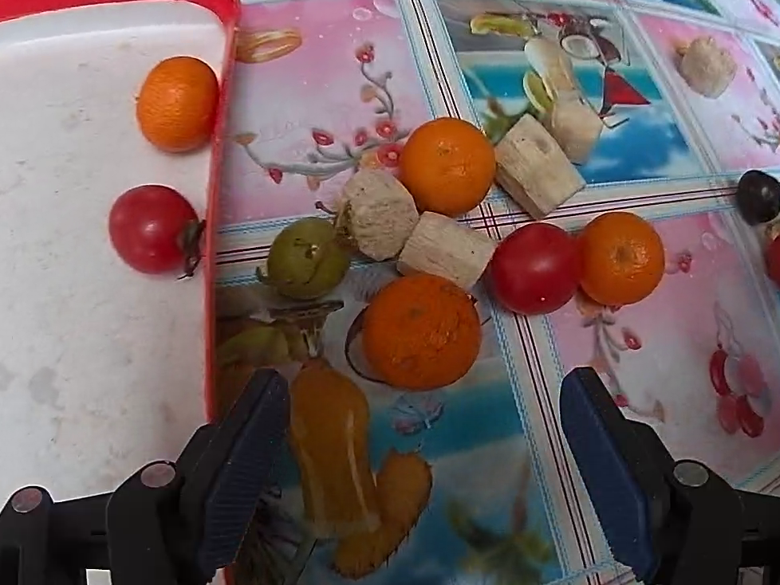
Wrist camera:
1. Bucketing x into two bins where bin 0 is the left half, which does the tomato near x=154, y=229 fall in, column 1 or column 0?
Column 0
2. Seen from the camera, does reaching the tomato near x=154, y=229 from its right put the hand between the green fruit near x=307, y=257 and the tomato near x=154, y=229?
Yes
